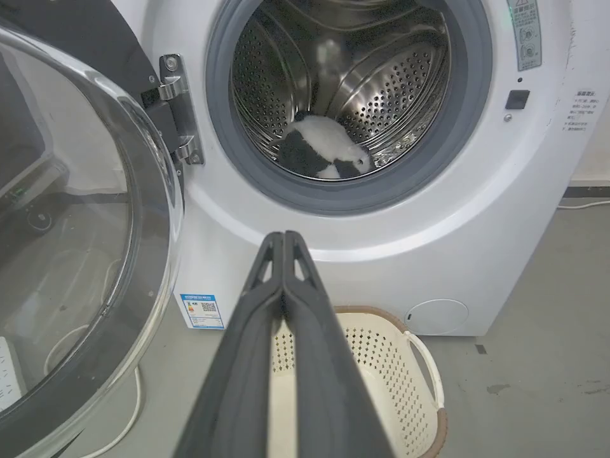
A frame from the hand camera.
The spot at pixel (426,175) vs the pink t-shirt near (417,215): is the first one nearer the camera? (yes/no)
not in this picture
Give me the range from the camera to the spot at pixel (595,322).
approx. 68.1 centimetres
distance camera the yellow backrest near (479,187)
no yellow backrest in this image
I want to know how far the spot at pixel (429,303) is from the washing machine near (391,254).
approx. 14.8 centimetres
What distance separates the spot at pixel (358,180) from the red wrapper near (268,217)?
no red wrapper in view
